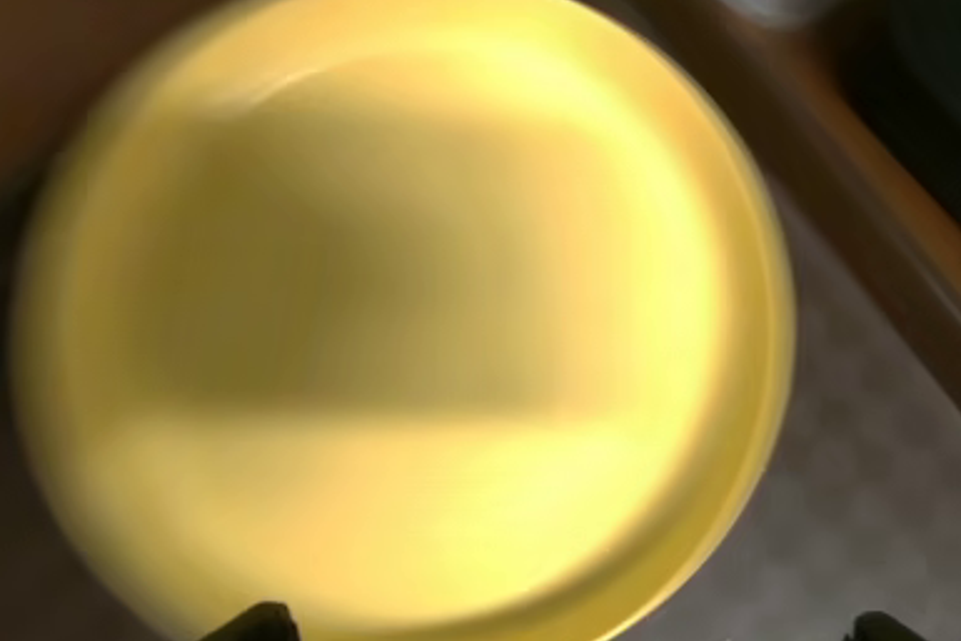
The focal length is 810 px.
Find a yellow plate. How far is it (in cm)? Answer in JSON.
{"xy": [403, 335], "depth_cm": 21.9}
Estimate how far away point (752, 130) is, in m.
0.23
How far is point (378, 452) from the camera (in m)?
0.21
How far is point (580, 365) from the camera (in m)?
0.22
